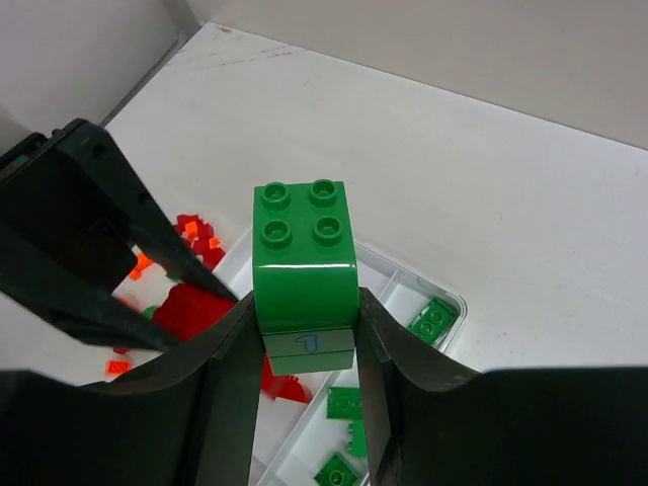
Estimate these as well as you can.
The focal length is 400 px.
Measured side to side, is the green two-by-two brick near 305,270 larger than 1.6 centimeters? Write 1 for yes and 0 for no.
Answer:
1
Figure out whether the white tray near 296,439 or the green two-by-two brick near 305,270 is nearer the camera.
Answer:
The green two-by-two brick
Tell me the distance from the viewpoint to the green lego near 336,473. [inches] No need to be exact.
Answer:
Approx. 15 inches
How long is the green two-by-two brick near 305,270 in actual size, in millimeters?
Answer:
Approx. 70 millimeters
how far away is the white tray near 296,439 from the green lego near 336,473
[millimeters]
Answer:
Approx. 57 millimeters
